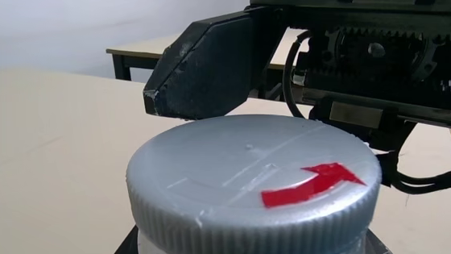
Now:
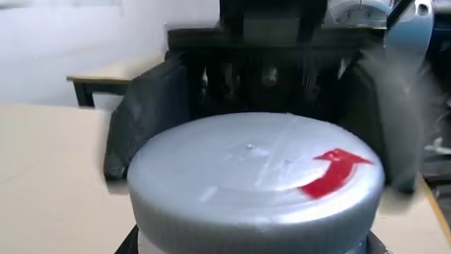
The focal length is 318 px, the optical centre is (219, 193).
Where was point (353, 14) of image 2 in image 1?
out of view
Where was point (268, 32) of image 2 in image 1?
out of view
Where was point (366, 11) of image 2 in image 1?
out of view
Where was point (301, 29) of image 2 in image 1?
out of view
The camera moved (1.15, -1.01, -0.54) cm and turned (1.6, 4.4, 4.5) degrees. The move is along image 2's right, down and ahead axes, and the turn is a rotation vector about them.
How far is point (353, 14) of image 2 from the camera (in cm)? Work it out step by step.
Match in image 1: out of view, so can't triangulate
Depth by eye ≈ 18.1 cm
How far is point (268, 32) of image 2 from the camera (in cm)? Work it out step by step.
Match in image 1: out of view, so can't triangulate
Depth by eye ≈ 12.6 cm
